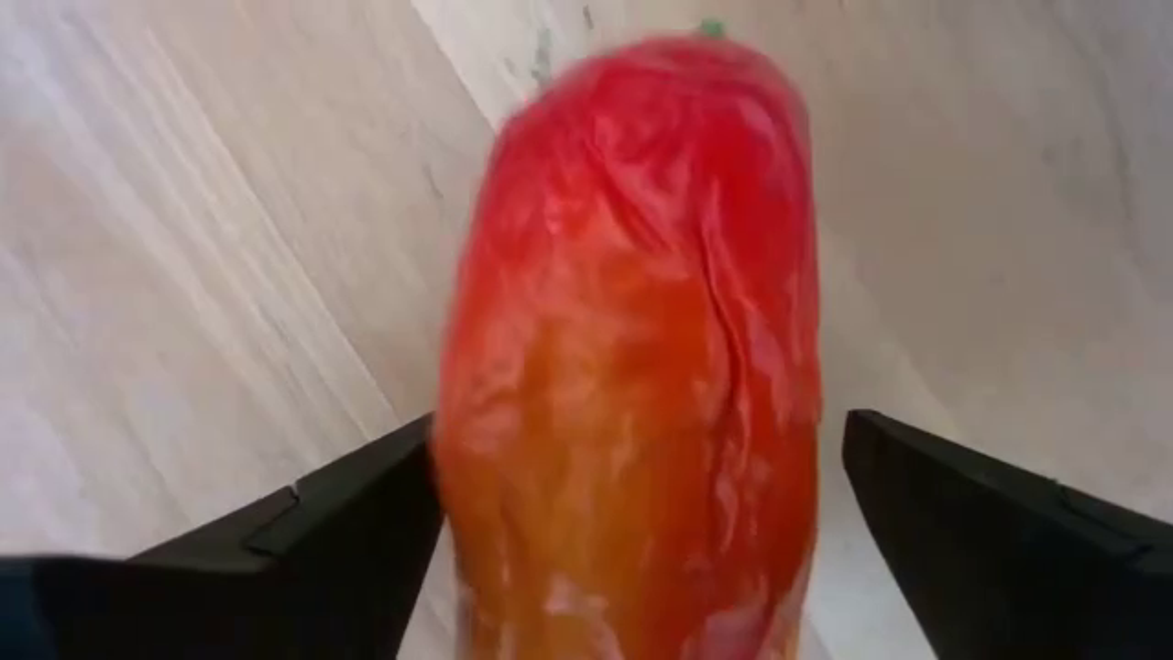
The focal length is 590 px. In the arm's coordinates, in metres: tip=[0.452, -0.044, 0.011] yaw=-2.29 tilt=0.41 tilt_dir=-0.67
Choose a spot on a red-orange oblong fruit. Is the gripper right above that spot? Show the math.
Red-orange oblong fruit: pixel (629, 411)
Where the gripper would land: (647, 432)
Error right in the image ≈ -0.005 m
Error up in the image ≈ 0.007 m
Image right, in the arm's axes = (cos(yaw), sin(yaw)) = (cos(-2.29), sin(-2.29)) = (-0.659, -0.752)
Image up, in the arm's axes = (-sin(yaw), cos(yaw)) = (0.752, -0.659)
Move = error right × image right + error up × image up = -0.005 × (-0.659, -0.752) + 0.007 × (0.752, -0.659) = (0.009, -0.001) m
New position = tip + move = (0.452, -0.044) + (0.009, -0.001) = (0.461, -0.045) m
Length of the move = √(0.009² + (-0.001)²) = 0.009 m
Lined up (within 0.02 m)? 0.009 < 0.02, so yes
